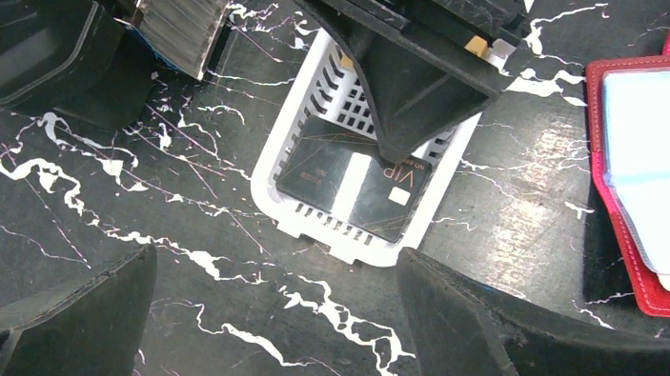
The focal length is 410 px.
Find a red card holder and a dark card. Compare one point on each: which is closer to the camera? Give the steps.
Red card holder: at (659, 303), depth ~ 20.3 cm
Dark card: at (336, 176), depth ~ 26.4 cm
Depths: 20.3 < 26.4
Closer to the camera: red card holder
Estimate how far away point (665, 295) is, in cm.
20.4
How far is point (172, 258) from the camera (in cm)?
30.6
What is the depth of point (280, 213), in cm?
24.9
